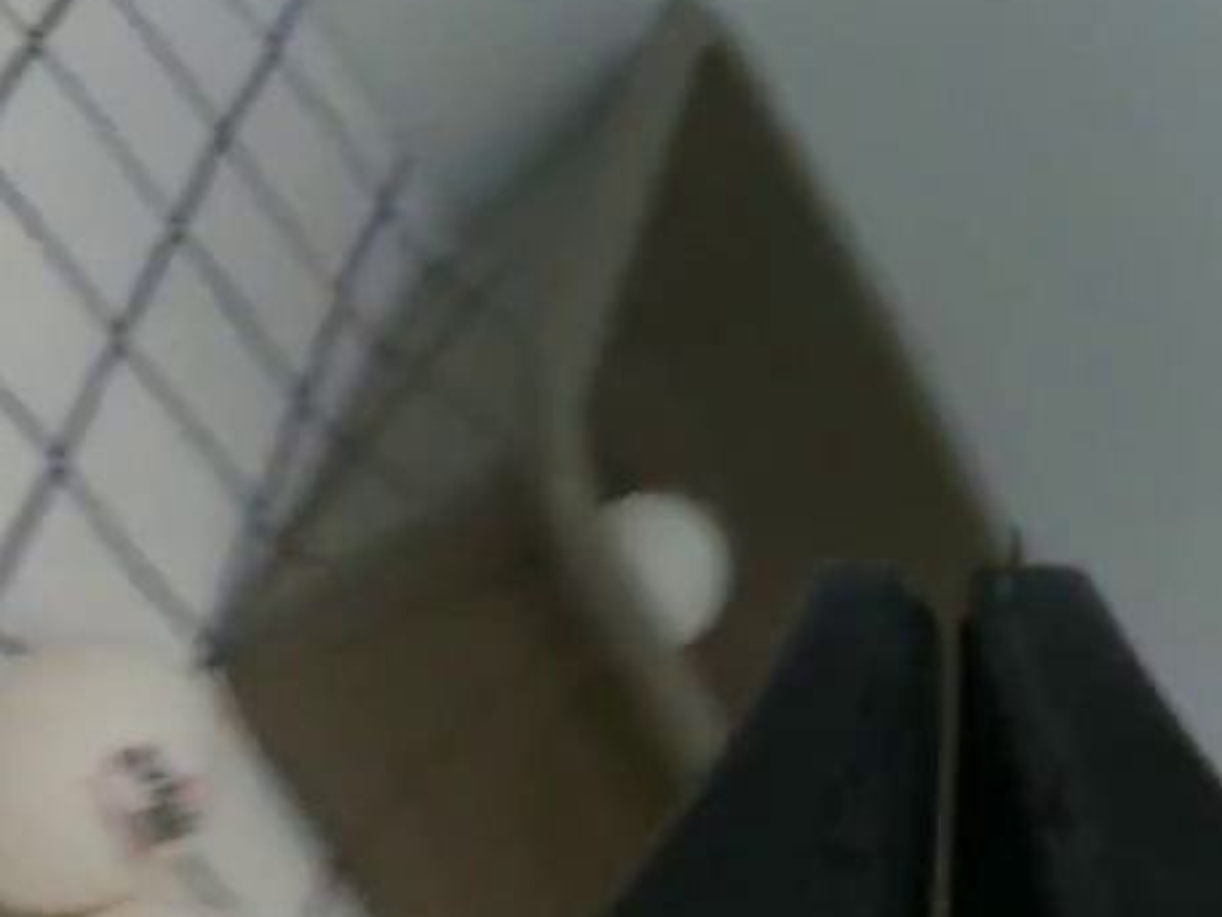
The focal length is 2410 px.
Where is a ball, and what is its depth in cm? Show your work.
Position in the image: (73, 760)
Edge pixels: (76, 650), (76, 912)
Span in pixels = 912 - 650 = 262 px
Physical span ≈ 3.7 cm
Depth = focal length × physical span / span in pixels = 2410 × 3.7 / 262 = 34.0 cm
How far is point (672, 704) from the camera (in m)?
0.411
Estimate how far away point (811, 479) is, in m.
0.623
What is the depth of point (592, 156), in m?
0.529
